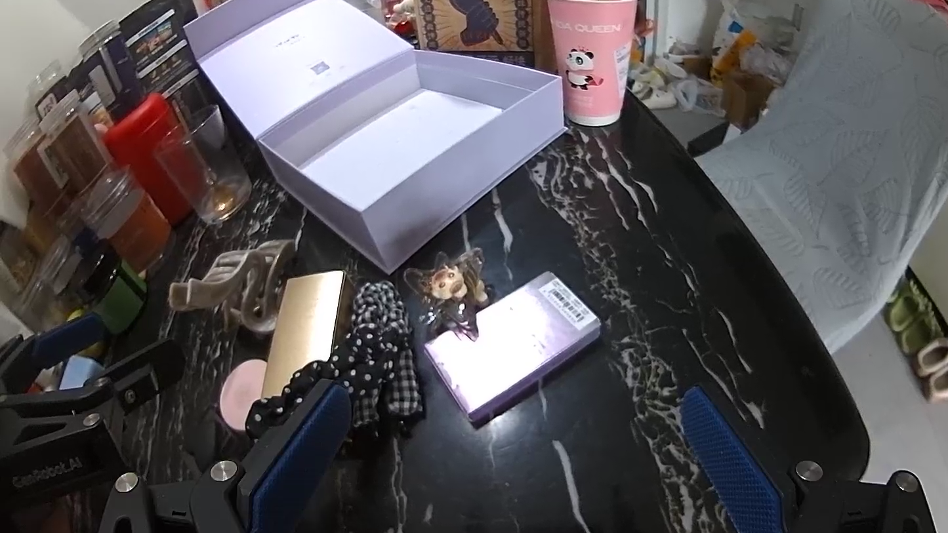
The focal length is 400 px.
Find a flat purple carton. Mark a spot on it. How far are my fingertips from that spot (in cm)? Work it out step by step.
Where the fingertips would meet: at (520, 375), depth: about 12.9 cm
Flat purple carton: at (518, 341), depth: about 21.8 cm
Ahead = object depth - fingertip depth = 21.8 - 12.9 = 8.9 cm
Right of the fingertips: about 0.0 cm
Down from the fingertips: about 0.6 cm
Straight-line distance = sqrt(ahead^2 + right^2 + down^2) = sqrt(8.9^2 + 0.0^2 + 0.6^2) = 8.9 cm
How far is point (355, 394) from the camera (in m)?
0.18
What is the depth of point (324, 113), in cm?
38.6
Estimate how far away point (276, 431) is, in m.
0.08
